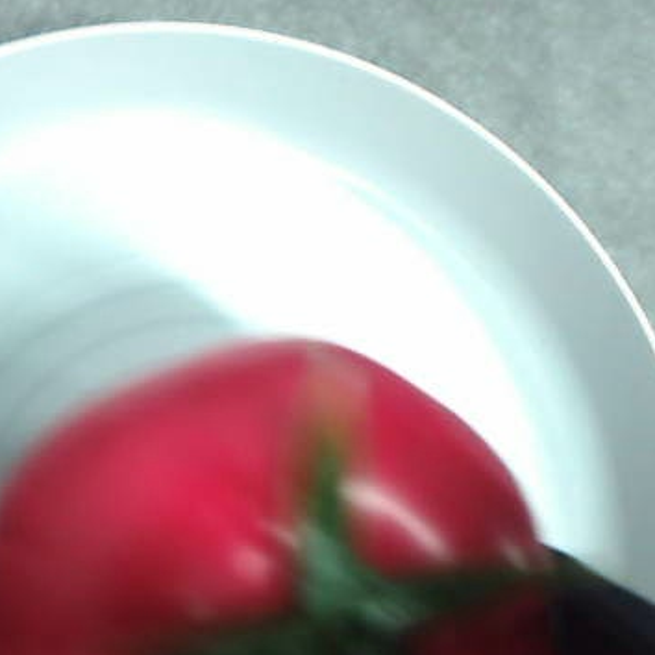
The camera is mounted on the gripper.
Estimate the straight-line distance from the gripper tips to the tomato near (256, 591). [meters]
0.036 m.
